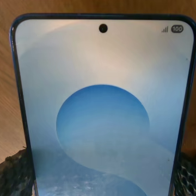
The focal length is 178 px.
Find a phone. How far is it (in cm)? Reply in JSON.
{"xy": [104, 103], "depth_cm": 7.7}
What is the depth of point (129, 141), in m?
0.08
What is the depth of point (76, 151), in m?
0.08
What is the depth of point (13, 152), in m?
0.20
